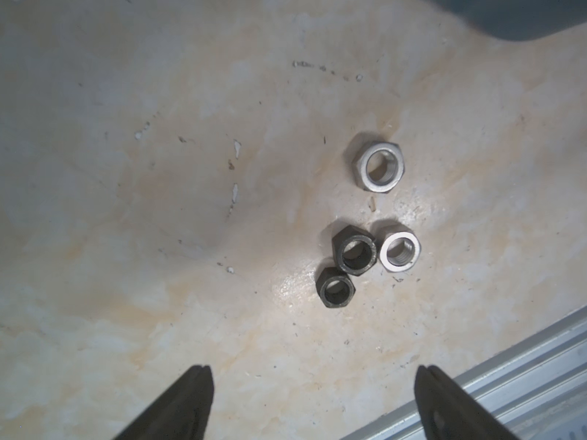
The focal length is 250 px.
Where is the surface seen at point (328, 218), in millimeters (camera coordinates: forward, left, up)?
(141, -21, 0)

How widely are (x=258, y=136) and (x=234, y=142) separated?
1.3 centimetres

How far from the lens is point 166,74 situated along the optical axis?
0.400 feet

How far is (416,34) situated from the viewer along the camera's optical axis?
12.0cm

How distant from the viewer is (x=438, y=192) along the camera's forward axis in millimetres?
140

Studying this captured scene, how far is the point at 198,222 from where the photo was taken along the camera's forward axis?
140 millimetres

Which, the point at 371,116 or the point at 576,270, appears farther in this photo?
the point at 576,270

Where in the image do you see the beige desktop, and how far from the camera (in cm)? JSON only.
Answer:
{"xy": [137, 228], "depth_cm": 14.0}

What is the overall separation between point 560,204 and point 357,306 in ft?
0.453

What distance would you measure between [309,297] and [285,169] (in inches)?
2.95

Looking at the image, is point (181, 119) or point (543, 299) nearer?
point (181, 119)

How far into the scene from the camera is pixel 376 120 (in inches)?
5.09

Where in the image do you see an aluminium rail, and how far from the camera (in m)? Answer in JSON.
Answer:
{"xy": [555, 362], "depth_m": 0.174}

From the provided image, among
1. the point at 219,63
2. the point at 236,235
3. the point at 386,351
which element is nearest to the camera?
the point at 219,63

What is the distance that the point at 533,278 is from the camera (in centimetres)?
15.6

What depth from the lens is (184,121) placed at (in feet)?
0.417

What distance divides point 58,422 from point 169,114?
209 mm

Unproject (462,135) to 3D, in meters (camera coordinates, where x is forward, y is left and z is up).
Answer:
(0.132, -0.093, 0.043)

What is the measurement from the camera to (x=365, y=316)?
0.519 ft
